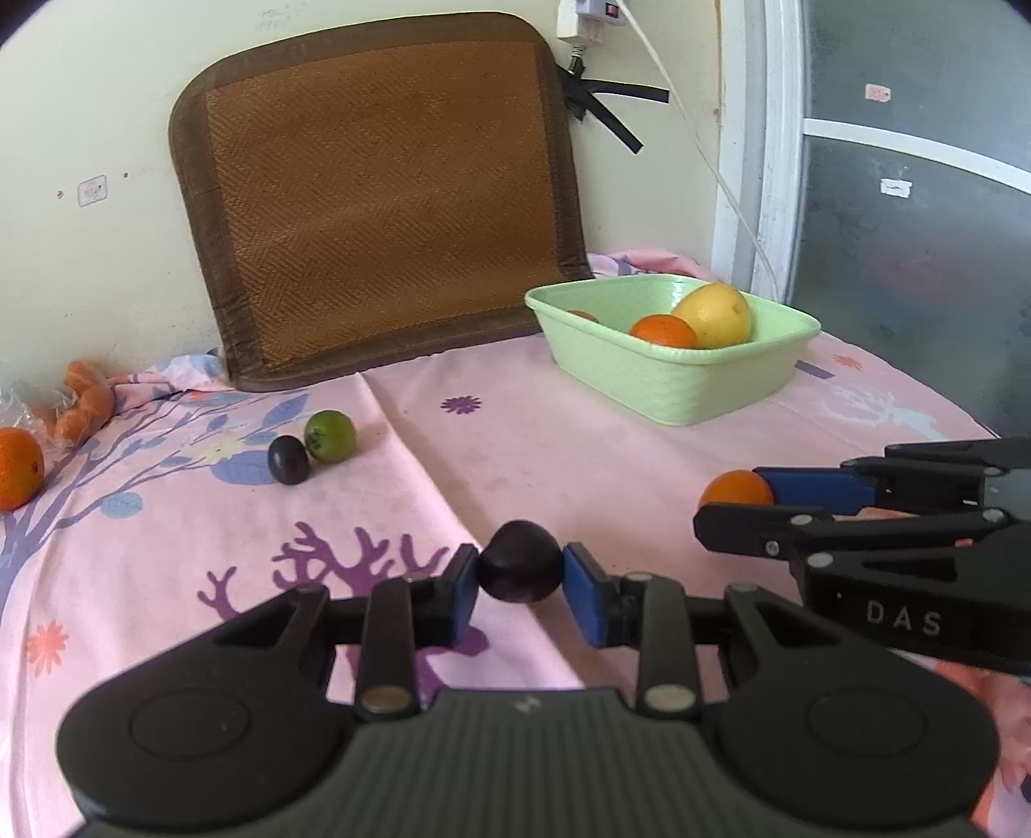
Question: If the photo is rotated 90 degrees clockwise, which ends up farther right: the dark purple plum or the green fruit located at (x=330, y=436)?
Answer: the green fruit

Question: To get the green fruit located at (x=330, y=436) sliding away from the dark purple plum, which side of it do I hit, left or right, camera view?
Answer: right

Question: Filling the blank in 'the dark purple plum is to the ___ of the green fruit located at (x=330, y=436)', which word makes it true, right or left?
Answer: right

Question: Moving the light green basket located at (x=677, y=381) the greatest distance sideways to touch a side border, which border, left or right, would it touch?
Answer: left

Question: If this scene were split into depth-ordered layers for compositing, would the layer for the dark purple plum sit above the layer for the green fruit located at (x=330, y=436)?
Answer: yes

